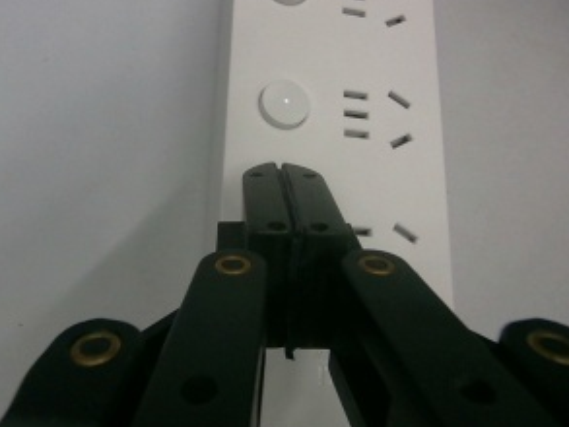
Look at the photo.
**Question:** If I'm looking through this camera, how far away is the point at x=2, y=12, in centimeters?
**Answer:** 14.1 centimeters

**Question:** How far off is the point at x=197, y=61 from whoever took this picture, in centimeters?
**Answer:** 15.4 centimeters

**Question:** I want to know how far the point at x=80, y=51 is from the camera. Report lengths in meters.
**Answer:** 0.144 meters

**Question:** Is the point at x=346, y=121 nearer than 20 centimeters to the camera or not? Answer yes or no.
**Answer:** yes

